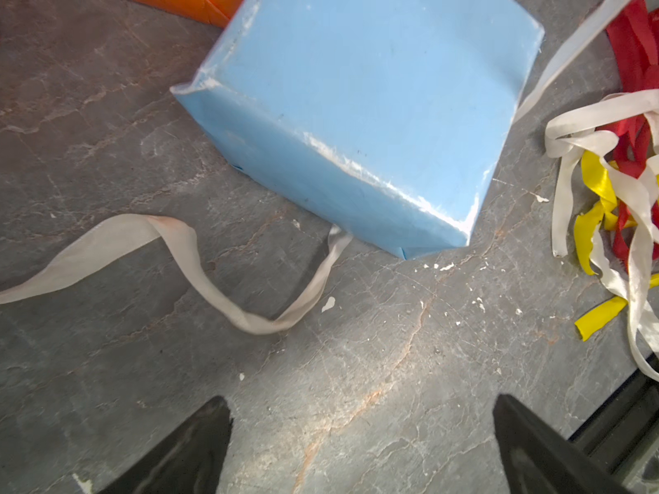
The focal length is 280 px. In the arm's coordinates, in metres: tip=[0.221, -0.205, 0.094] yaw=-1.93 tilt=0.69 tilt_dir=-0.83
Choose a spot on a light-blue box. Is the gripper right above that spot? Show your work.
Light-blue box: at (356, 101)
Where the gripper would land: (312, 352)
Error right in the picture ≈ 0.000 m
Error up in the picture ≈ 0.110 m
Picture right, in the arm's axes = (cos(yaw), sin(yaw)) = (cos(-1.93), sin(-1.93)) = (-0.352, -0.936)
Picture up, in the arm's axes = (-sin(yaw), cos(yaw)) = (0.936, -0.352)
Move = error right * picture right + error up * picture up = 0.000 * (-0.352, -0.936) + 0.110 * (0.936, -0.352) = (0.103, -0.039) m
Target = tip + move = (0.221, -0.205) + (0.103, -0.039) = (0.324, -0.244) m
Distance to move = sqrt(0.103^2 + (-0.039)^2) = 0.110 m
Lined up (within 0.02 m)? 0.110 >= 0.02, so no
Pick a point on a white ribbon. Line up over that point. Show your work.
White ribbon: at (122, 234)
Where the gripper would land: (312, 352)
Error right in the picture ≈ -0.105 m
Error up in the picture ≈ 0.067 m
Picture right, in the arm's axes = (cos(yaw), sin(yaw)) = (cos(-1.93), sin(-1.93)) = (-0.352, -0.936)
Picture up, in the arm's axes = (-sin(yaw), cos(yaw)) = (0.936, -0.352)
Move = error right * picture right + error up * picture up = -0.105 * (-0.352, -0.936) + 0.067 * (0.936, -0.352) = (0.100, 0.075) m
Target = tip + move = (0.221, -0.205) + (0.100, 0.075) = (0.321, -0.130) m
Distance to move = sqrt(0.100^2 + 0.075^2) = 0.125 m
Lined up to begin with (within 0.02 m)? 0.125 >= 0.02, so no
